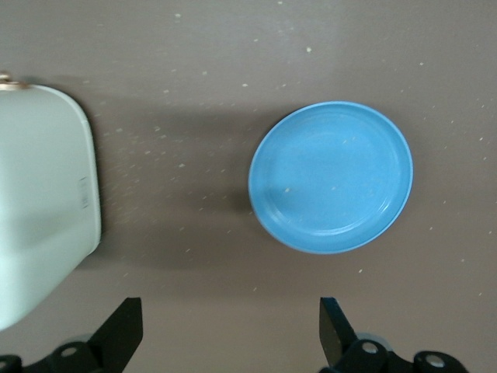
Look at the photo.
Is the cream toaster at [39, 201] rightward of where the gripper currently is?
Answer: No
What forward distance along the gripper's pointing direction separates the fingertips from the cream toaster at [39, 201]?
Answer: 0.124 m
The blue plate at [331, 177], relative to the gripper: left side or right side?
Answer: Right
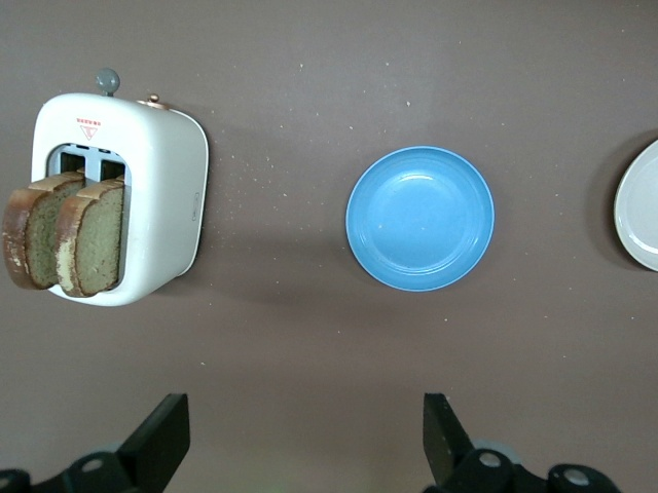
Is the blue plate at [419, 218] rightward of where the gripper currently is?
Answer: Yes
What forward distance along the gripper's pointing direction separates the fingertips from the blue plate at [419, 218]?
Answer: 0.397 m
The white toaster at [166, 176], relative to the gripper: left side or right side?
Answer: Left
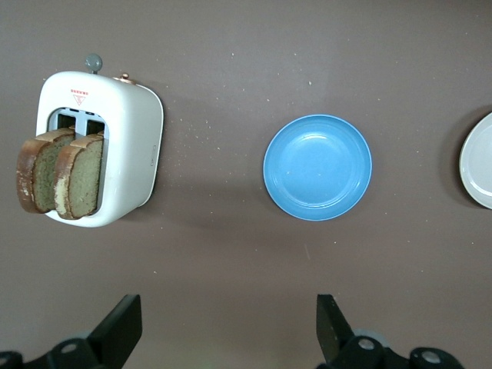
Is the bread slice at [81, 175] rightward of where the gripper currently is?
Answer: No
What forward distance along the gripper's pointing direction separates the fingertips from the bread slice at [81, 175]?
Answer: 0.220 m
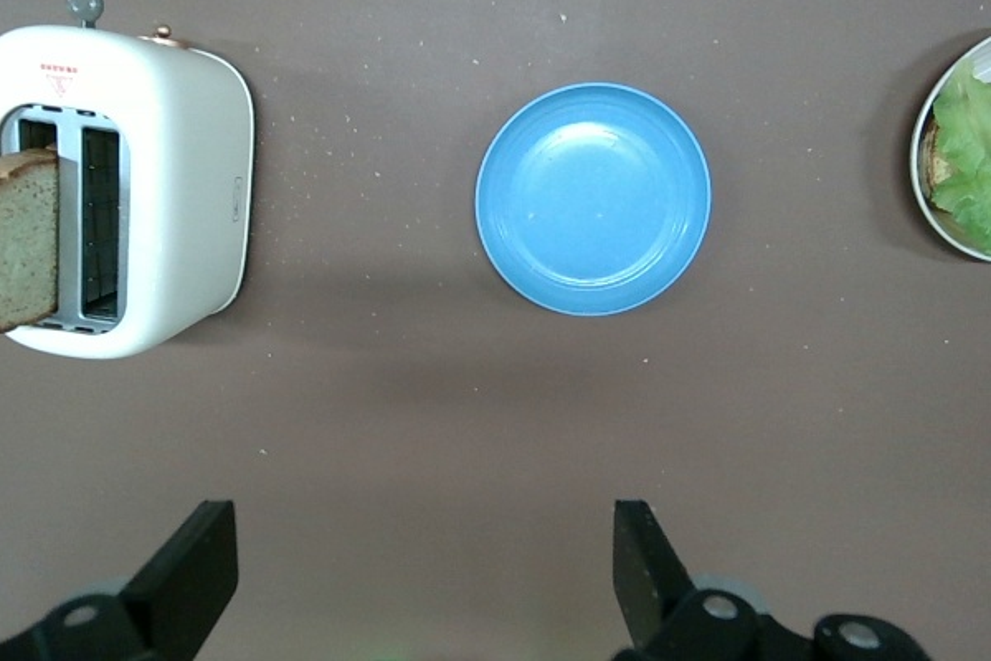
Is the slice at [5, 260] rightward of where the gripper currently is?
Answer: No
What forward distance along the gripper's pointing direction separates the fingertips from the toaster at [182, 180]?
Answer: 0.282 m
